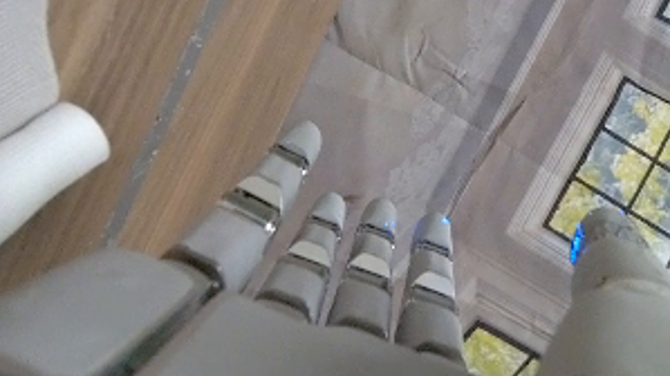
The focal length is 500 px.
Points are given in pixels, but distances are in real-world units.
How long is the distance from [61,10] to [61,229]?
9.9cm

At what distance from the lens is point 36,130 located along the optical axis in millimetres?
183

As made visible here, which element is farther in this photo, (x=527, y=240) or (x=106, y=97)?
(x=527, y=240)

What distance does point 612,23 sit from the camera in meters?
0.487

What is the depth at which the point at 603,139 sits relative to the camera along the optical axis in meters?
0.490

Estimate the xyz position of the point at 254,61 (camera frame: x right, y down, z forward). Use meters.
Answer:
(-0.056, -0.084, 0.376)

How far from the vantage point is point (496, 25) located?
1.661 feet

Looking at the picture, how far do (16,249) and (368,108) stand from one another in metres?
0.366

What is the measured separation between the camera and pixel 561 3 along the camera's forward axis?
49.5 cm

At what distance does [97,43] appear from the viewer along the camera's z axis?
207 mm

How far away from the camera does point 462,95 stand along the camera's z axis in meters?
0.512

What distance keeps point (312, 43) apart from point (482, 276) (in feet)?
0.923

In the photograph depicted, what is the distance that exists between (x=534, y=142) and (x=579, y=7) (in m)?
0.134

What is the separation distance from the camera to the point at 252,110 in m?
0.415

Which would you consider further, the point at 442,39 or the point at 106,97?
the point at 442,39

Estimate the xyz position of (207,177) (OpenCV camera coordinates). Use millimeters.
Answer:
(-93, -6, 391)

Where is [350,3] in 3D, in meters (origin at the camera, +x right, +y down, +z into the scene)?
(0.020, -0.180, 0.536)

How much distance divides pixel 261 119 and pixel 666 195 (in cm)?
41.8

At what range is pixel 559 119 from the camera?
496mm

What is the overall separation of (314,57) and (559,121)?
0.263 metres
